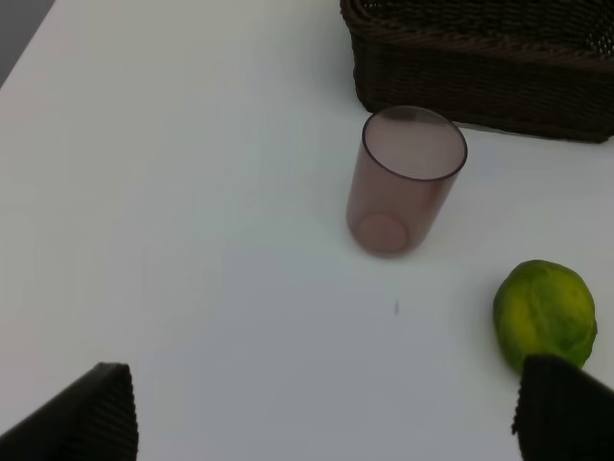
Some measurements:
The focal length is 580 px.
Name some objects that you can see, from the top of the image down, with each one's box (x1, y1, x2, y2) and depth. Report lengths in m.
- dark brown wicker basket: [341, 0, 614, 142]; 0.456 m
- brown translucent cup: [346, 106, 467, 256]; 0.408 m
- green round fruit: [493, 260, 597, 374]; 0.362 m

